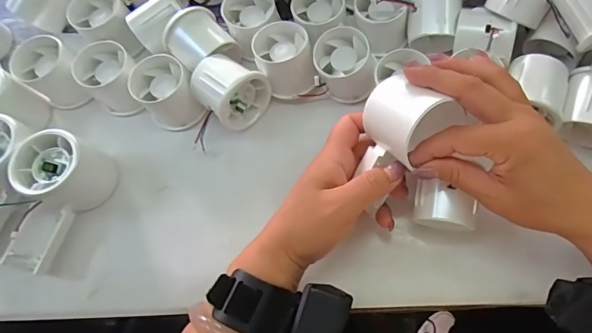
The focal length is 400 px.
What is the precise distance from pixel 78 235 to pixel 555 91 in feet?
1.416

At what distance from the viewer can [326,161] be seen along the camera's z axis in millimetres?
293

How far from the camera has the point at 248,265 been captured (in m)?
0.292

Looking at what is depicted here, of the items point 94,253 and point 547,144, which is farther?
point 94,253

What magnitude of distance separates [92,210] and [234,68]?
0.181 meters

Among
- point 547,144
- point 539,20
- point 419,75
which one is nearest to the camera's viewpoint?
point 547,144

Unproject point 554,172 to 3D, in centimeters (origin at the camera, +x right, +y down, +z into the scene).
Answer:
(15.7, 0.4, 22.5)

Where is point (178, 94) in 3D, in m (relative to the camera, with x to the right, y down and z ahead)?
(-0.104, -0.066, 0.383)

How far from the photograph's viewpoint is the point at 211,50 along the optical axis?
0.393m

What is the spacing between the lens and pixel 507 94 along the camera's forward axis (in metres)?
0.253

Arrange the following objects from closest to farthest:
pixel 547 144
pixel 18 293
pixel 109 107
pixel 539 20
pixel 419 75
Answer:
pixel 547 144, pixel 419 75, pixel 539 20, pixel 18 293, pixel 109 107

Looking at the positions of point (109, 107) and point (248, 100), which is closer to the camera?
point (248, 100)

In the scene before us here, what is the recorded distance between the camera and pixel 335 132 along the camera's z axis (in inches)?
12.08

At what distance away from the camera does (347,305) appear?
28.1 centimetres

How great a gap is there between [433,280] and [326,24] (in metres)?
0.251

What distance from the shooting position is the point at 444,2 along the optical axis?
353 mm

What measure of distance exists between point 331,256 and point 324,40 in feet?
0.638

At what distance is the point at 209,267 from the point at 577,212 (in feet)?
0.929

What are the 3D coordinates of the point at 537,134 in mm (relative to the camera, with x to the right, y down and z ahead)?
(147, -20, 227)

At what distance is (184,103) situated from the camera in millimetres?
391

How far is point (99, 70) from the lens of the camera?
0.410 meters

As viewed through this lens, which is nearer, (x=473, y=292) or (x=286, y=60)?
(x=473, y=292)

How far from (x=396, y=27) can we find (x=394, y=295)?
24.8 cm
